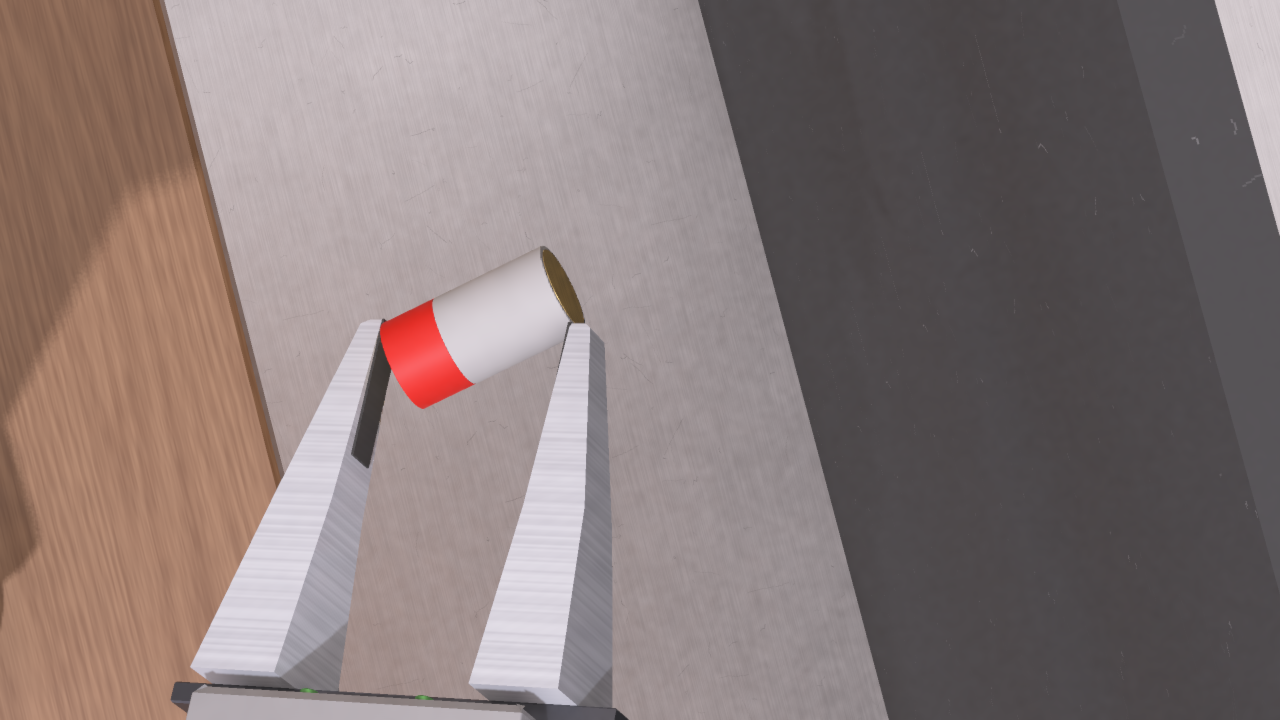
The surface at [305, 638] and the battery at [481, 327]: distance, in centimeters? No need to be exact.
I get 10 centimeters.
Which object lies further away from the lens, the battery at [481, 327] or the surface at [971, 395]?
The surface at [971, 395] is the farther one.
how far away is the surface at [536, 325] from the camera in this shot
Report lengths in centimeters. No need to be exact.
Depth: 119 centimeters.
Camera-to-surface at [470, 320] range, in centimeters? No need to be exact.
Maybe 119 centimeters.
